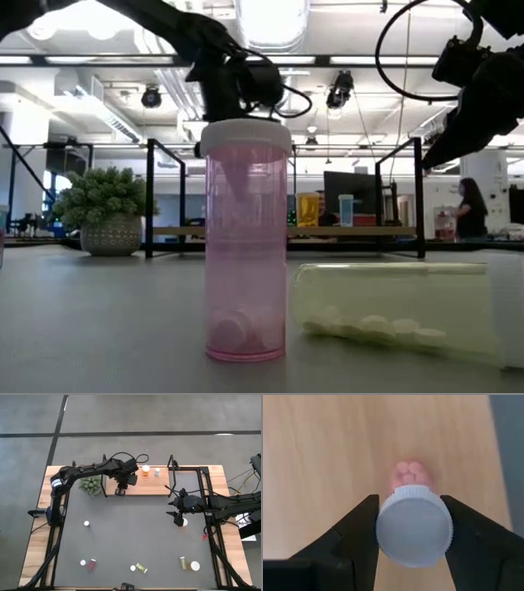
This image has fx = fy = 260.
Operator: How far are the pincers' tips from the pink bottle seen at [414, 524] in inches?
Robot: 1 inch
